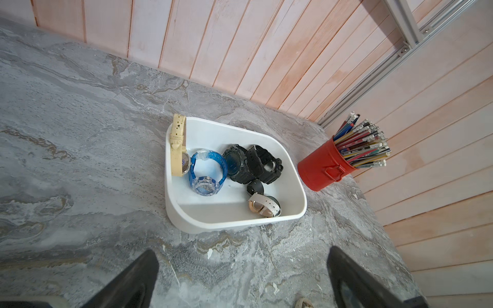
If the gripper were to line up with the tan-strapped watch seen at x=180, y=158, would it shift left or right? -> left
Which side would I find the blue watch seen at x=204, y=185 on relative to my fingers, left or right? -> left
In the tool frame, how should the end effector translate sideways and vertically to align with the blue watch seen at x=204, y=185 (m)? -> 0.056 m to the left, then 0.062 m down
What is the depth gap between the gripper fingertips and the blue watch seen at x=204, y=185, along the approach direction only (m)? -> approx. 0.148 m
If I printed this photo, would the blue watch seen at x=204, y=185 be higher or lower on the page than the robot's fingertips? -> higher
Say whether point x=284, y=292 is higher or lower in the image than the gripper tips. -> lower
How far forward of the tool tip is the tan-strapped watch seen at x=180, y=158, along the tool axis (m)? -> approx. 0.139 m
